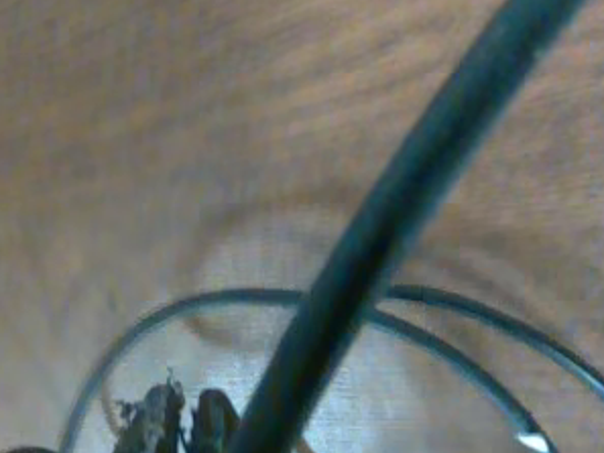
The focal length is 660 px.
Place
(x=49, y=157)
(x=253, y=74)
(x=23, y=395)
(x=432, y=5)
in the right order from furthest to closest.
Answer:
(x=23, y=395) > (x=49, y=157) > (x=253, y=74) > (x=432, y=5)

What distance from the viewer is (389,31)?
144 millimetres

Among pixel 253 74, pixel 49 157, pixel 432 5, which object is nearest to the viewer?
pixel 432 5

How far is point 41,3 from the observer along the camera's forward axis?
180 mm

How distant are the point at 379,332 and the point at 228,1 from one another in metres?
0.088

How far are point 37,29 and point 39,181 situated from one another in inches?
1.90

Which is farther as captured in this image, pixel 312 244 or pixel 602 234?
pixel 312 244

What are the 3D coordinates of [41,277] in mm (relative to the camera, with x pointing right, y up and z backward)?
(-88, -17, -214)

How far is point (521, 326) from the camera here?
153 mm

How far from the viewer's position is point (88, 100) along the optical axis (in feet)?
0.601

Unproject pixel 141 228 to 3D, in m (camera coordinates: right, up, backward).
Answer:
(-0.047, -0.001, -0.189)

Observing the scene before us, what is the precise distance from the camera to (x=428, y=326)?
0.162m

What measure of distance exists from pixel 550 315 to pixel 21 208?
157mm

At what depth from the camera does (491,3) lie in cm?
13.5

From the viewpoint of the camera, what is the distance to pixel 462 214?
15.0cm

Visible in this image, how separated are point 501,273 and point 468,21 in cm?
5.4

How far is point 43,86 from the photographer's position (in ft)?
0.619

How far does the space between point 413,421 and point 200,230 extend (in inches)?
2.84

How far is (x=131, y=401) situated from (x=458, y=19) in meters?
0.151

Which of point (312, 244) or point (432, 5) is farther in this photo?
point (312, 244)

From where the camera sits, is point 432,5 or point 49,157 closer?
point 432,5

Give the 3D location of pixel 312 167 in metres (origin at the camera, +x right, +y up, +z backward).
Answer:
(0.002, 0.014, -0.161)

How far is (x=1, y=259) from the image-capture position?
22.0 cm
